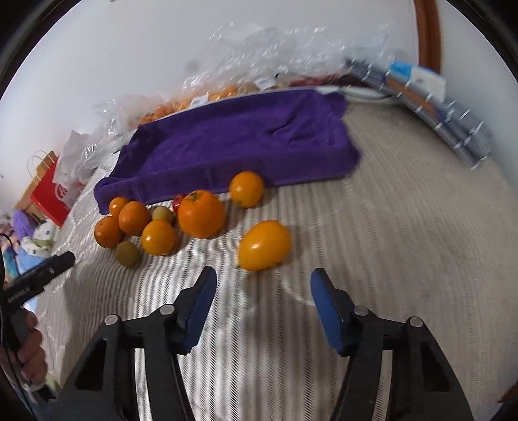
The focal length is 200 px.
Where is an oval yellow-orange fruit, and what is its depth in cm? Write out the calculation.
Location: (265, 246)
Edge pixels: (239, 245), (290, 245)
Span in pixels = 290 − 239 = 51 px
Physical span ≈ 3.5 cm
Distance = focal length × physical span ÷ span in pixels = 200 × 3.5 ÷ 51 = 13.7 cm
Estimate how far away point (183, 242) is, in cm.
17.8
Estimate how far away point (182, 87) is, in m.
0.420
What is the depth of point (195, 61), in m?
0.373
